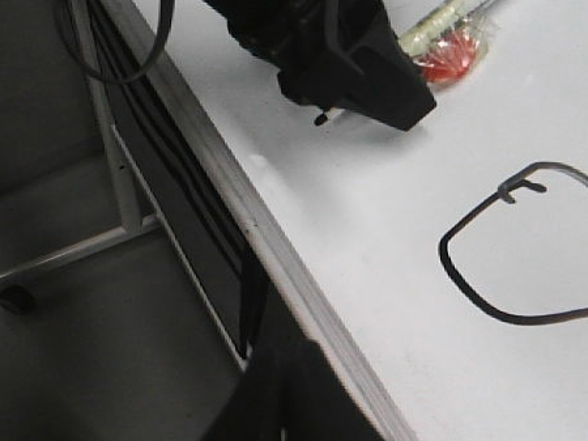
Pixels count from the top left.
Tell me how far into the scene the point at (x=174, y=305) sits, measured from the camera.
122.1 cm.
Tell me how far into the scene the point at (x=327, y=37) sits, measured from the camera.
23.2 cm.
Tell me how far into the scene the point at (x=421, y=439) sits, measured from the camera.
29.0 cm.
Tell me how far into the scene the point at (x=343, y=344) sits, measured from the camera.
31.2 cm.
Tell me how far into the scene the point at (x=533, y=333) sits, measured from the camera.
27.8 cm.
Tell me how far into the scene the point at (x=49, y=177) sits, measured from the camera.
119.0 cm.
